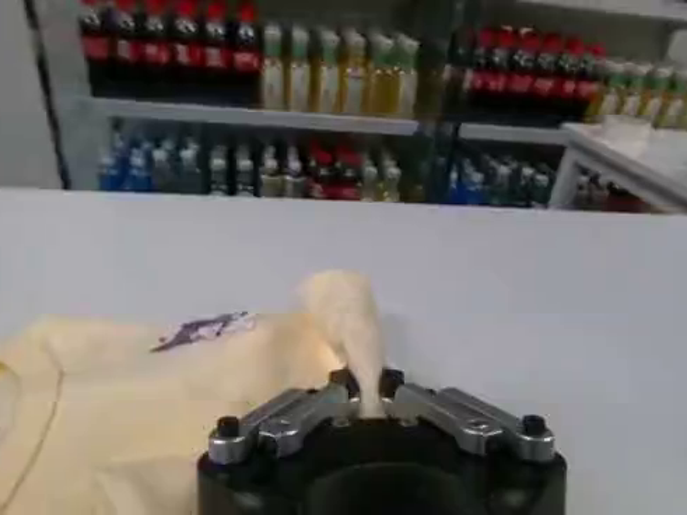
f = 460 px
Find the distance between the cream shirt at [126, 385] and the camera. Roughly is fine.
The camera is 25 centimeters from the cream shirt at [126, 385].
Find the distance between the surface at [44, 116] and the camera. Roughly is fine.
The camera is 172 centimeters from the surface at [44, 116].
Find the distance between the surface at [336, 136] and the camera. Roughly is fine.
The camera is 143 centimeters from the surface at [336, 136].
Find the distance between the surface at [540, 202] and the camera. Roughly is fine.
The camera is 146 centimeters from the surface at [540, 202].
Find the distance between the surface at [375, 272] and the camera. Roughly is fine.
The camera is 43 centimeters from the surface at [375, 272].
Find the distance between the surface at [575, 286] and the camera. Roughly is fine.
The camera is 45 centimeters from the surface at [575, 286].
